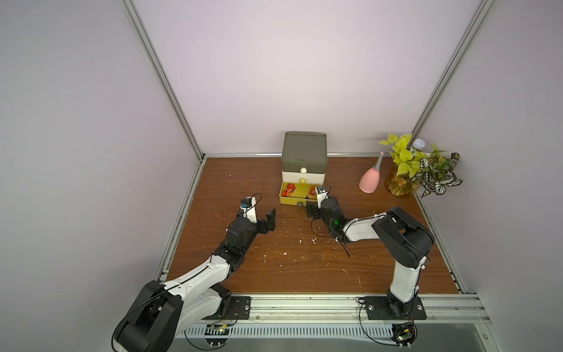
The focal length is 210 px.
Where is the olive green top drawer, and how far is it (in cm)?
(312, 163), 92.4 cm
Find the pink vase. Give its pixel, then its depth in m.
(369, 182), 1.031 m
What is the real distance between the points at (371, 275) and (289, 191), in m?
0.501
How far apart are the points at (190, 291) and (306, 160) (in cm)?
63.1
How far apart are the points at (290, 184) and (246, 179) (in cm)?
24.0
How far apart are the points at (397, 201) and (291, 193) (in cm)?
52.2
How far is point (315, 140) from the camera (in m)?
1.009
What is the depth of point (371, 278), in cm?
81.8
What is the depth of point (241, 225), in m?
0.653
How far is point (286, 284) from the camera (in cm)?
80.6
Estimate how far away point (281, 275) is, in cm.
82.4
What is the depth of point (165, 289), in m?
0.454
